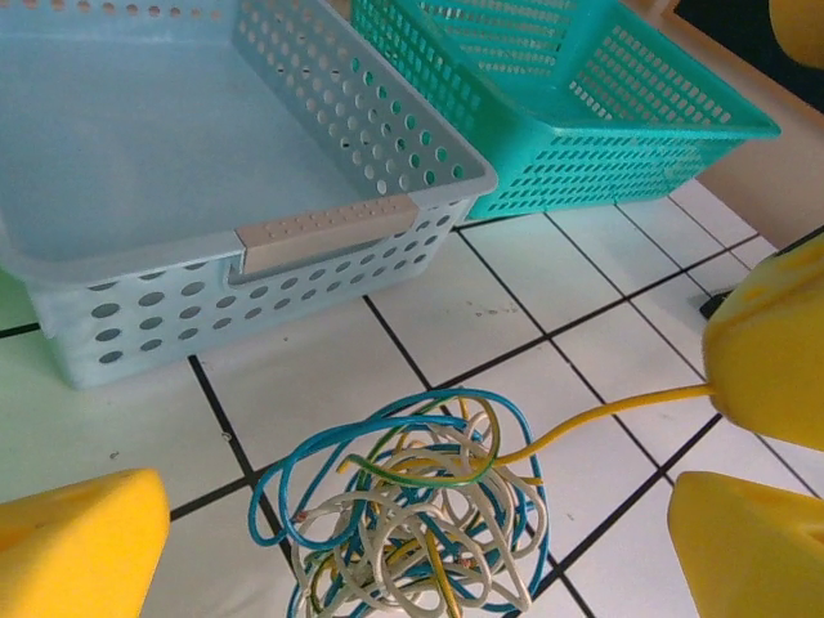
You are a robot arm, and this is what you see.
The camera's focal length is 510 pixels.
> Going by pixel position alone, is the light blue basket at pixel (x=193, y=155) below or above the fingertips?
above
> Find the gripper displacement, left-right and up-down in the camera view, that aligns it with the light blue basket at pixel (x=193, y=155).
left by 13.5 cm; up by 2.1 cm
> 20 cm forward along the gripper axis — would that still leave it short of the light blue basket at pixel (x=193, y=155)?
yes
